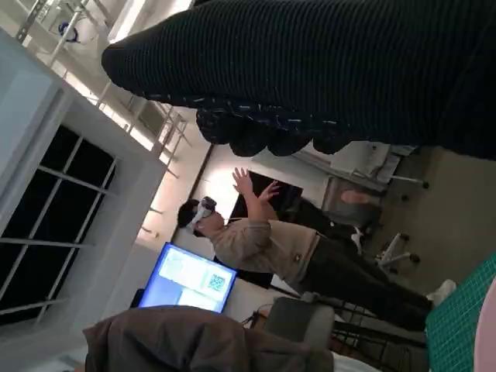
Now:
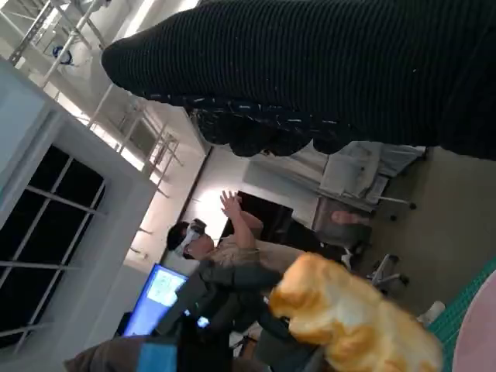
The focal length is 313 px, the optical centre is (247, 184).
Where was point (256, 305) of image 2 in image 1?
moved
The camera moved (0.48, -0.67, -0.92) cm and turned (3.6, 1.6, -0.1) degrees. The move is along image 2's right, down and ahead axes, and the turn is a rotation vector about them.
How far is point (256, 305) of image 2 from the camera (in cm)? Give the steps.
Match in image 1: it moved, so can't triangulate
Estimated depth ≈ 23.8 cm
